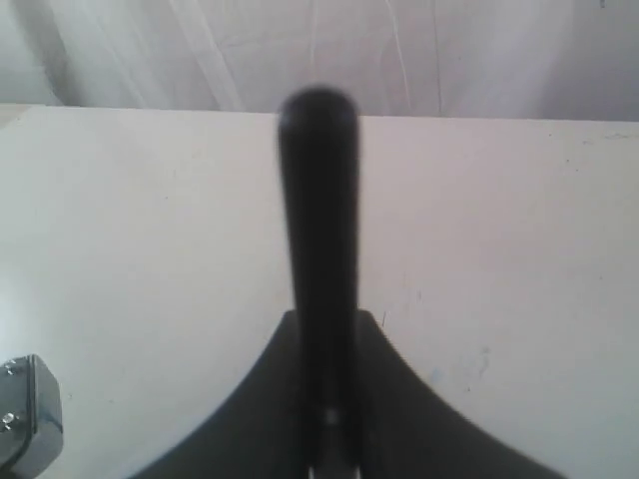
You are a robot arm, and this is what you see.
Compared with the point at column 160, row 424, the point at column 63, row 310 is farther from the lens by 13.4 cm.
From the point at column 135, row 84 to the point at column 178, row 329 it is 68.9 cm.
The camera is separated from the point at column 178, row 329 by 47.6 cm.
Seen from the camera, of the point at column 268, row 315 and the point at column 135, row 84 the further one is the point at column 135, row 84.
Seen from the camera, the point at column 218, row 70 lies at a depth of 87.3 cm.
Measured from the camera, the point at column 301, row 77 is 80.2 cm away.
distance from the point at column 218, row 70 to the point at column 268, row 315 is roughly 55.9 cm
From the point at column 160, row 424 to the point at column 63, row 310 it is 21.1 cm.
